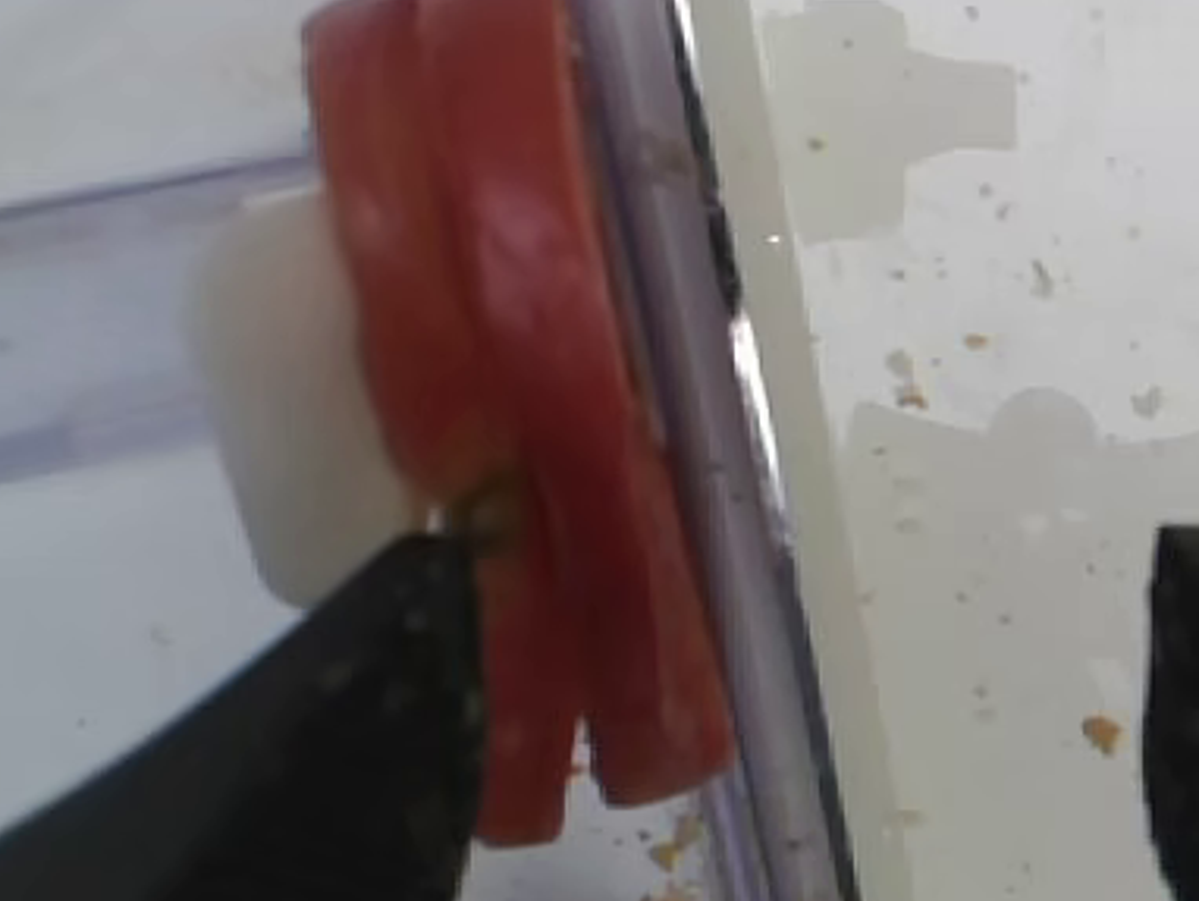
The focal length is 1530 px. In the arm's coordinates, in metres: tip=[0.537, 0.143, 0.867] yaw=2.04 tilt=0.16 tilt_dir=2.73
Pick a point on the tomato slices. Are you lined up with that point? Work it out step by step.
Tomato slices: at (506, 393)
Going straight down, the gripper lands at: (728, 325)
Offset right in the picture ≈ -0.025 m
Offset up in the picture ≈ 0.011 m (as if seen from straight overhead; perspective puts the point's pixel below the landing spot)
Picture right, in the arm's axes = (cos(yaw), sin(yaw)) = (cos(2.04), sin(2.04)) = (-0.452, 0.892)
Picture up, in the arm's axes = (-sin(yaw), cos(yaw)) = (-0.892, -0.452)
Move = offset right × picture right + offset up × picture up = -0.025 × (-0.452, 0.892) + 0.011 × (-0.892, -0.452) = (0.001, -0.027) m
Goal = tip + move = (0.537, 0.143) + (0.001, -0.027) = (0.538, 0.116) m
Length of the move = √(0.001² + (-0.027)²) = 0.027 m
Lined up (within 0.02 m)? 0.027 ≥ 0.02, so no
